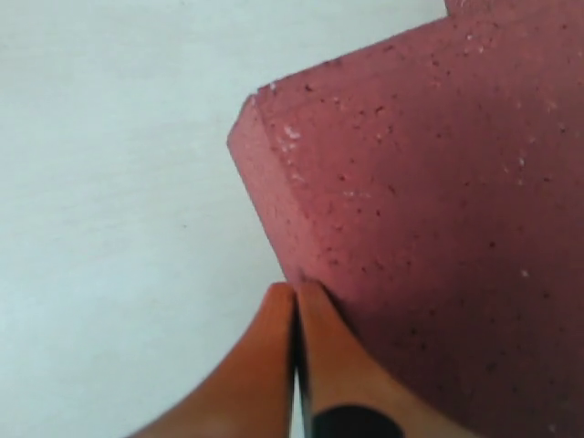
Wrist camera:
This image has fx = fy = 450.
the spot at pixel (x=477, y=197) range from camera (inches):
5
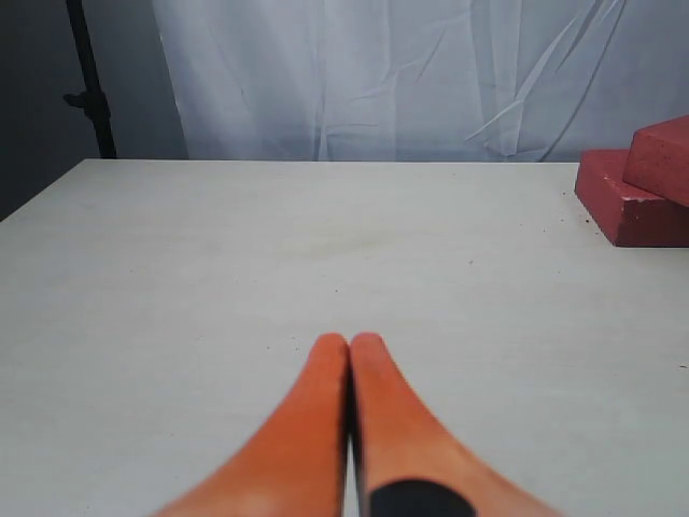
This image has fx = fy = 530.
the spot at pixel (x=684, y=368) range from camera (inches):
14
